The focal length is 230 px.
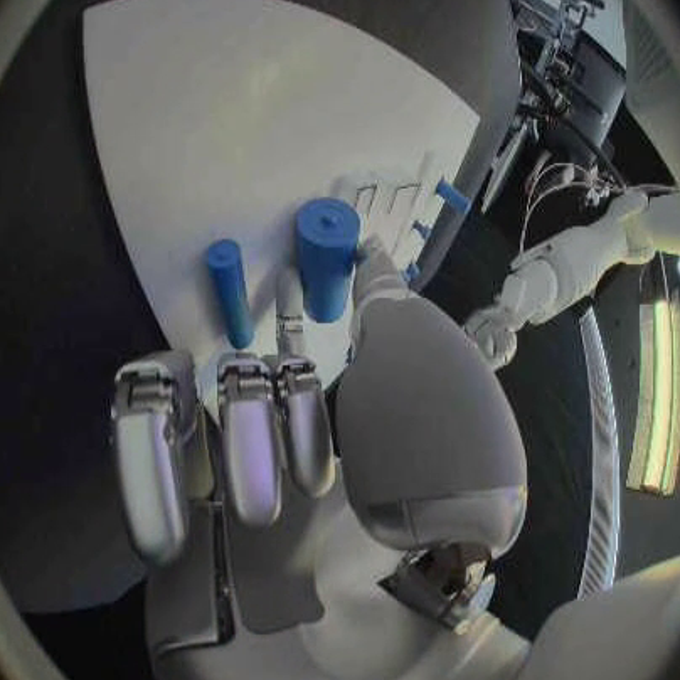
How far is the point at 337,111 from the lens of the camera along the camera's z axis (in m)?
0.087

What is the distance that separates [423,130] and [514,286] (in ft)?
1.090

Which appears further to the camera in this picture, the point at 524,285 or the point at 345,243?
the point at 524,285

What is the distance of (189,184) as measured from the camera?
0.061 metres

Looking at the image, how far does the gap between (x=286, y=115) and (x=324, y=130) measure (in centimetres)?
2.4

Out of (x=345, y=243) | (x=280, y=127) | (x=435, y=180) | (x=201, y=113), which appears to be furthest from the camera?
(x=435, y=180)

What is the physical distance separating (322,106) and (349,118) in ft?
0.068

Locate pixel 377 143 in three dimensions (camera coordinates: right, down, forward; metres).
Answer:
(0.025, -0.100, 0.122)

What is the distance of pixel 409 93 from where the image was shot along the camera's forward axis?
0.111m

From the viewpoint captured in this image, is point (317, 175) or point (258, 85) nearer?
point (258, 85)

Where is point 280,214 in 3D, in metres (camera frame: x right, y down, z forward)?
(-0.029, -0.050, 0.103)

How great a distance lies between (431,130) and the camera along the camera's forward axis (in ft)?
0.516

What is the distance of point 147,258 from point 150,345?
0.038 meters

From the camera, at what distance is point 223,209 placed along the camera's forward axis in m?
0.077

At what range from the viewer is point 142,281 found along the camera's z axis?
64mm

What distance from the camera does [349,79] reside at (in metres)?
0.079

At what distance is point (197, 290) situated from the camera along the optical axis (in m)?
0.089
